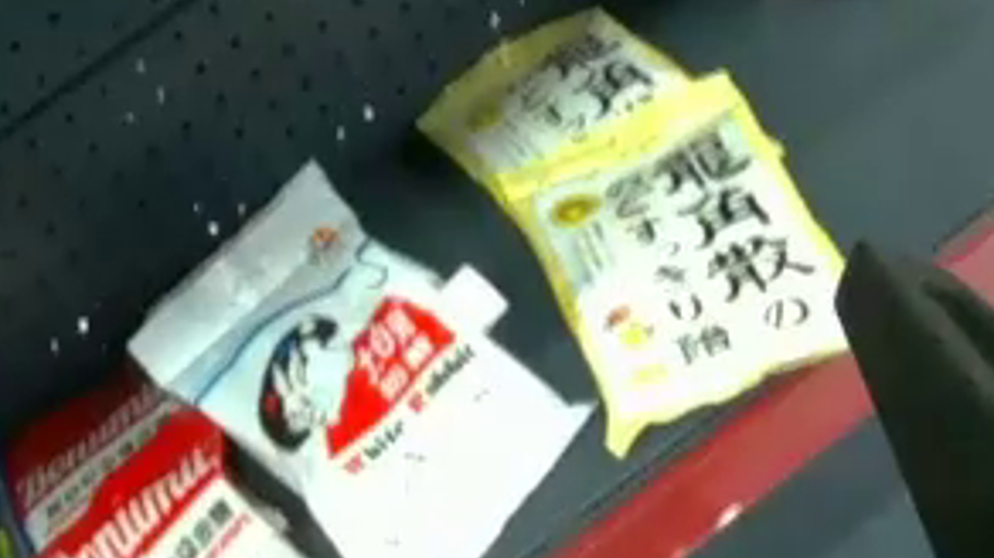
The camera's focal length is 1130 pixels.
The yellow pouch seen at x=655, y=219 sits 57 centimeters from the camera.
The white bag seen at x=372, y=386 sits 56 centimeters from the camera.
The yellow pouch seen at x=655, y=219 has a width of 12 centimeters.
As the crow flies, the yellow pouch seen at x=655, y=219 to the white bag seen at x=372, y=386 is 17 centimeters.
